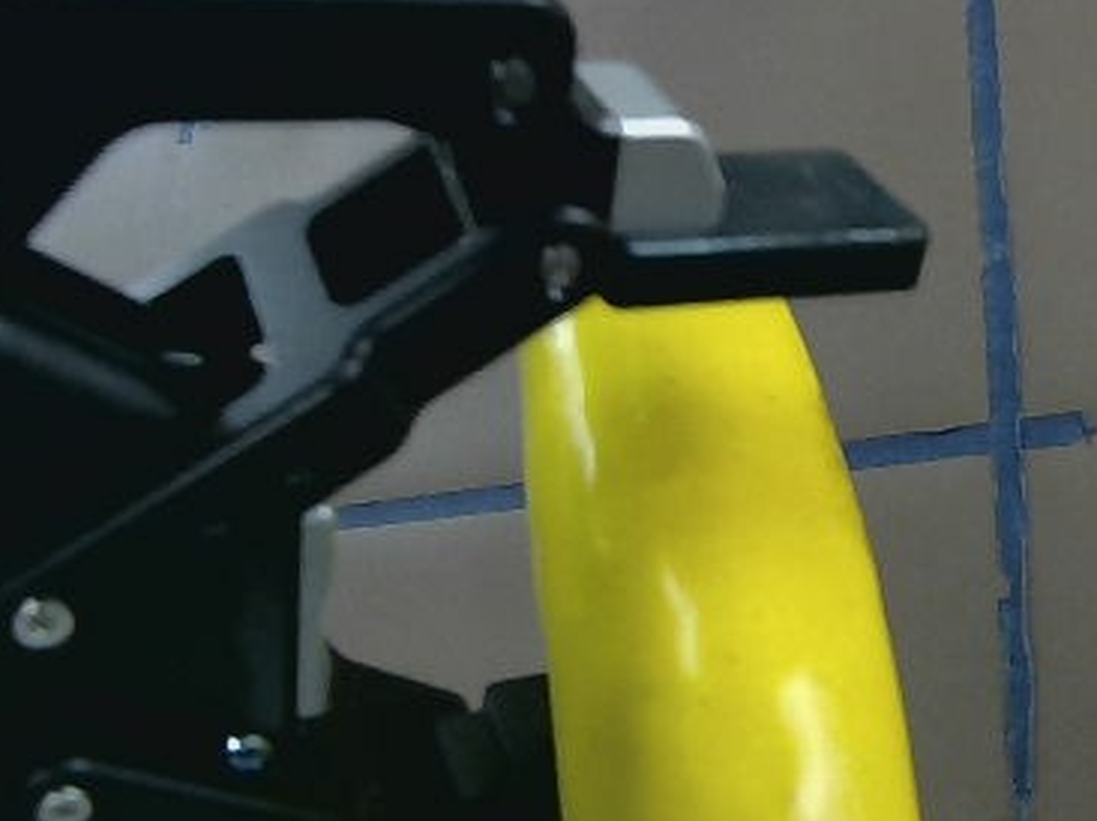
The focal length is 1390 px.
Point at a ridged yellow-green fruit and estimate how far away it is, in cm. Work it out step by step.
Pixel: (729, 717)
Opposite edges: (557, 717), (896, 680)
Apparent size = sqrt((896 - 557)^2 + (717 - 680)^2) = 341 px
Actual size: about 3.5 cm
Depth = focal length * actual size / apparent size = 1390 * 3.5 / 341 = 14.3 cm
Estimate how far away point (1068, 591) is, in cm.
38.0
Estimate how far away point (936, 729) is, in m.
0.385
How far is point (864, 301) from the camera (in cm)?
44.8
